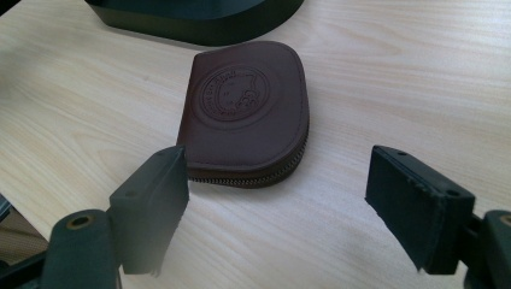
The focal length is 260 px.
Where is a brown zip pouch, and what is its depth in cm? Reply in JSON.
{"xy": [244, 129], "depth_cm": 16.0}
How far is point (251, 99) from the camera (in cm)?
17.0
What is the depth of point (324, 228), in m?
0.147
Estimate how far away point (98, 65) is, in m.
0.286
